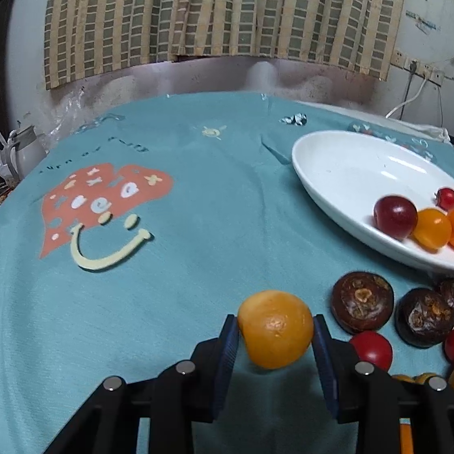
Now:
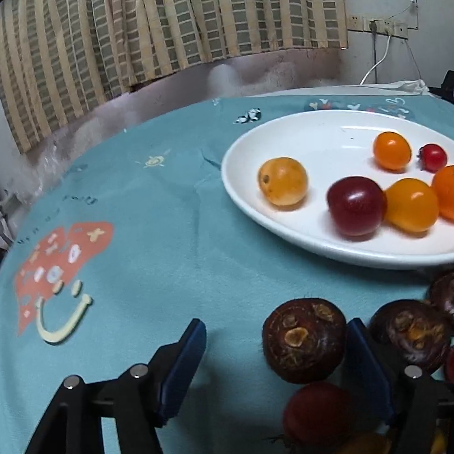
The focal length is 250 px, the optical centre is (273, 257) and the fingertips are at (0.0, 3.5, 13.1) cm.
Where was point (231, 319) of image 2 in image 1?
[295, 278]
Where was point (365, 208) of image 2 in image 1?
[405, 220]
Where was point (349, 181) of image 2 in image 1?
[396, 198]
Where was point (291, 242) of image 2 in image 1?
[347, 230]
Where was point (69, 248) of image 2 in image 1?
[122, 184]
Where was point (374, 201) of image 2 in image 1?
[411, 216]
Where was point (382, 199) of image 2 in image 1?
[416, 217]
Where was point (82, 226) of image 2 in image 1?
[137, 168]
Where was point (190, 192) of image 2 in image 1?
[250, 170]
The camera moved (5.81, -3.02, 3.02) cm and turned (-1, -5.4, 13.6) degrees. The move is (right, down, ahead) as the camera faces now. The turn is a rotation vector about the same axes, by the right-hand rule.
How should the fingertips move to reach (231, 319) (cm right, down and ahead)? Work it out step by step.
Match in image 1: (295, 278)
Lens distortion: small
Without the rotation = (295, 278) rotated by (1, 5.4, -13.6) degrees = (323, 265)
Disparity in x = 323 - 231 = 92 px
Pixels from centre = 323 - 273 = 50 px
Depth = (focal length × move right - pixels from centre × move ahead) / disparity = (250 × 5.81 - 50 × 3.02) / 92 = (1452.5 - 151) / 92 = 1301.5 / 92 = 14.1 cm
Right of the camera ≈ -2.5 cm
Down from the camera ≈ 3.6 cm
Offset = (right, down, depth) - fingertips = (-2.5, 3.6, 14.1) - (0.0, 3.5, 13.1) = (-2.5, 0.1, 1.0) cm
If I closed now, would that point be between the fingertips? maybe
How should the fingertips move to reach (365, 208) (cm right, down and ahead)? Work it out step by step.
Match in image 1: (405, 220)
Lens distortion: too large to triangulate
Depth by eye ≈ 14.2 cm
Right of the camera ≈ 5.6 cm
Down from the camera ≈ -2.9 cm
Offset = (right, down, depth) - fingertips = (5.6, -2.9, 14.2) - (0.0, 3.5, 13.1) = (5.6, -6.4, 1.1) cm
If I closed now, would that point be between the fingertips? no
